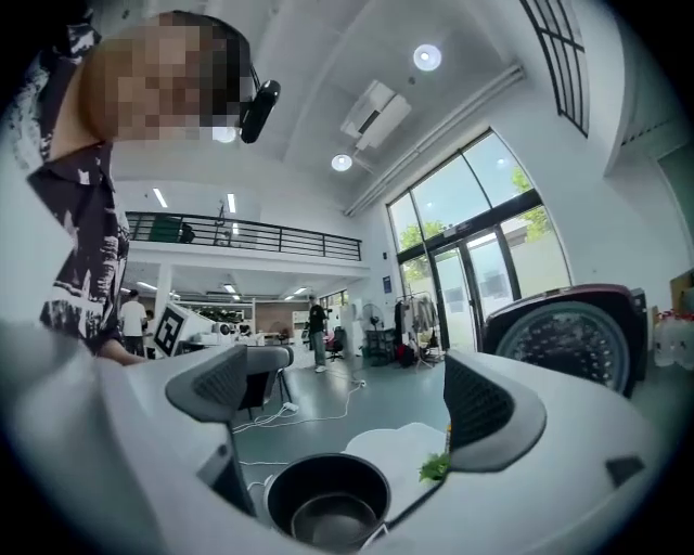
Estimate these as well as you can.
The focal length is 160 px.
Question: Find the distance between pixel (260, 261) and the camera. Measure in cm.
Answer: ~346 centimetres.

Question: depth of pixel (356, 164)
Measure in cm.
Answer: ~471 centimetres.

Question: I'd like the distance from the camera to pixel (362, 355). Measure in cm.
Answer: ~428 centimetres.

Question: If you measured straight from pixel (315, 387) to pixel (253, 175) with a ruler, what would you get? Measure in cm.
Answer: ~582 centimetres.

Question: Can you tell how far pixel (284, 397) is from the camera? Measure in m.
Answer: ~2.01 metres.

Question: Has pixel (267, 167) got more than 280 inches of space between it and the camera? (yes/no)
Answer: No.

